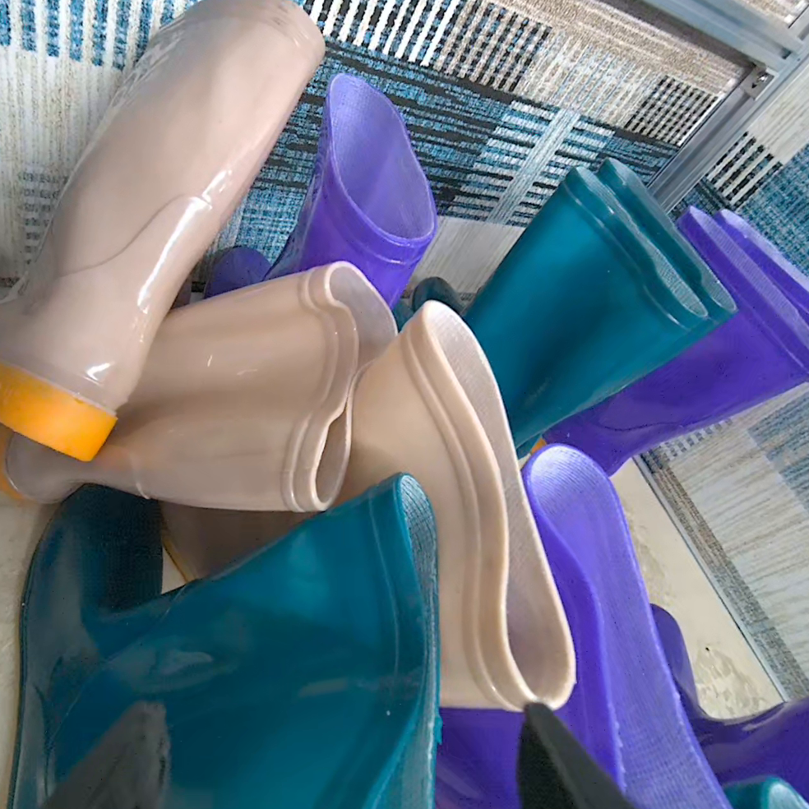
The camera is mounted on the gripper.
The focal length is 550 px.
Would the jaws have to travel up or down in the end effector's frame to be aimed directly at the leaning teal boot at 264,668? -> It's down.
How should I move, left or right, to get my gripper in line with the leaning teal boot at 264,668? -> Left, I think.
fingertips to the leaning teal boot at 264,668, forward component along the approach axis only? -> Close to 0.104 m.
